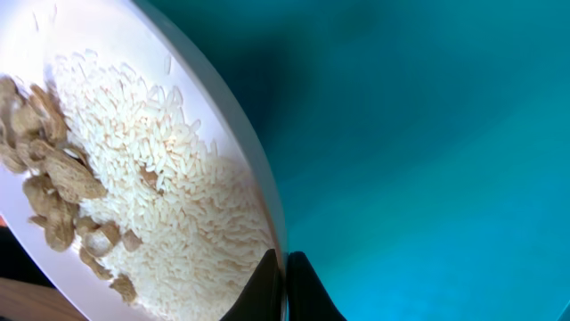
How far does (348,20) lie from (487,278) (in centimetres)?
17.2

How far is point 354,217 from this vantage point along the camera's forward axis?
0.604 feet

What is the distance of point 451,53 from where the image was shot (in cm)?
13.3

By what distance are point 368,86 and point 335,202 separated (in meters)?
0.074

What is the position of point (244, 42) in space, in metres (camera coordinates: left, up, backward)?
(0.023, 0.066, -0.159)

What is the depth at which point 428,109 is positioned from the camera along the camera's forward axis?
0.478ft

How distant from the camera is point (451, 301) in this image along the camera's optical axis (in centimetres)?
19.0

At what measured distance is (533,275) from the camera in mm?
167

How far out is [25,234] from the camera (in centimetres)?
13.4

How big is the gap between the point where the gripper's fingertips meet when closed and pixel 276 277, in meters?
0.021

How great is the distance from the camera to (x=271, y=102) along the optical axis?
169 millimetres

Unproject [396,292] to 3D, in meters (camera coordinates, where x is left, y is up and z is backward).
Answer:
(-0.077, -0.091, -0.199)

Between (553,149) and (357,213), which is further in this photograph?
(357,213)

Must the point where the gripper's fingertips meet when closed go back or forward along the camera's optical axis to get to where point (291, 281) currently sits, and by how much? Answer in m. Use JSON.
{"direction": "back", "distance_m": 0.022}

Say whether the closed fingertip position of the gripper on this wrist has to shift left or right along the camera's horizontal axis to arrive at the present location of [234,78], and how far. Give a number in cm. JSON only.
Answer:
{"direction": "left", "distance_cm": 2.9}

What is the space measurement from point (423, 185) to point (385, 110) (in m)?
0.049

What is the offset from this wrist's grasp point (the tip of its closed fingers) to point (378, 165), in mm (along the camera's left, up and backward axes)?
(-54, 31, -70)

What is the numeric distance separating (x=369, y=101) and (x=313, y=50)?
40 mm

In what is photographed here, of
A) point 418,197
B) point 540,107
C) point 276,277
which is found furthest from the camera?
point 418,197

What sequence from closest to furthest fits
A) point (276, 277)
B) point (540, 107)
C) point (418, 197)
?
point (276, 277)
point (540, 107)
point (418, 197)

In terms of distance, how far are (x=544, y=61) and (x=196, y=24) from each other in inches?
6.74

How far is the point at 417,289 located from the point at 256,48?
7.26 inches

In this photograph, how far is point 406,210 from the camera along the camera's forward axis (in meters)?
0.172

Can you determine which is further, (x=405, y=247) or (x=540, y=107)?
(x=405, y=247)

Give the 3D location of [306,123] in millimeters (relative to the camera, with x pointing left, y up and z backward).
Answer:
(-12, 22, -168)

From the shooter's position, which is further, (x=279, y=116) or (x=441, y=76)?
(x=279, y=116)

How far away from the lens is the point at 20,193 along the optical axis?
0.129 m
